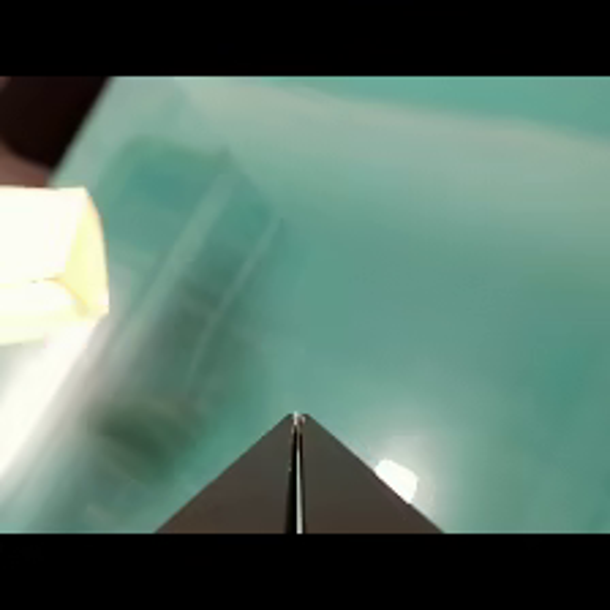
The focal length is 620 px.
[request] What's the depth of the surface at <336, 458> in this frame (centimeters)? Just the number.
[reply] 13.9
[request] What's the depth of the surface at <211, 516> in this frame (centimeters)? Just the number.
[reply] 10.7
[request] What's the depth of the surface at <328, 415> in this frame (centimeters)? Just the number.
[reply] 54.3
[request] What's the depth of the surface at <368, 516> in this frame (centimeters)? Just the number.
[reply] 11.1
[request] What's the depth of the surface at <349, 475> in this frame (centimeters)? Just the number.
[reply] 13.0
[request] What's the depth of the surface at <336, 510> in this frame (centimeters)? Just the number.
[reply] 11.7
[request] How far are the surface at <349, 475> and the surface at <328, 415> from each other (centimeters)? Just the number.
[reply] 41.7
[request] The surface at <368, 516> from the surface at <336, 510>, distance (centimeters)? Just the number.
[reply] 0.8
